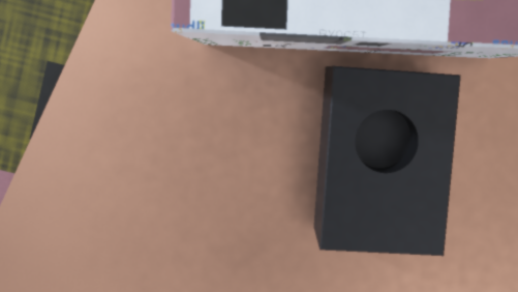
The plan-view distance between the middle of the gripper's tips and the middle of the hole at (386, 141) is 5.8 centimeters.
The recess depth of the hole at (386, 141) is 1.0 centimeters.
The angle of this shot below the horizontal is 82 degrees.
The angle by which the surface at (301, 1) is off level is 0 degrees.
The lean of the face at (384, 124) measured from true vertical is 90 degrees.
